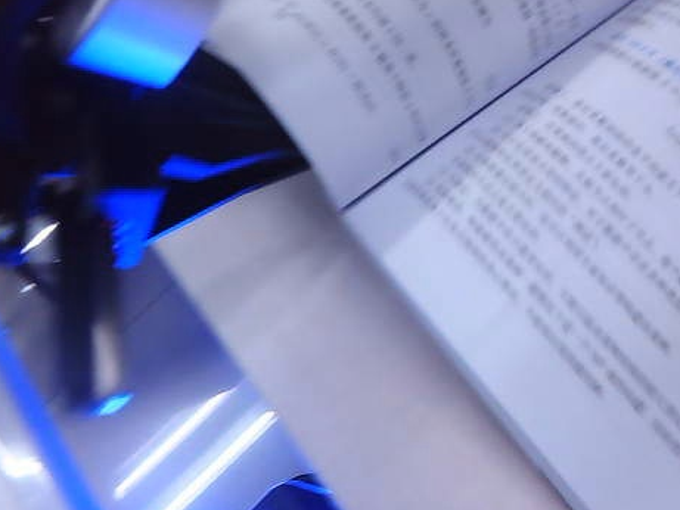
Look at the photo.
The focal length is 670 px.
**How distant is the spot at pixel (477, 301) from the spot at pixel (269, 345), in centimeters?**
9 centimeters

**Please report the distance between the lens and the spot at pixel (558, 388). Measure in centimeters.**
21 centimeters

**distance camera the spot at pixel (77, 130)
Measure in centimeters.**
17 centimeters

**which one is more distant the spot at pixel (291, 261) or the spot at pixel (132, 154)**
The spot at pixel (291, 261)

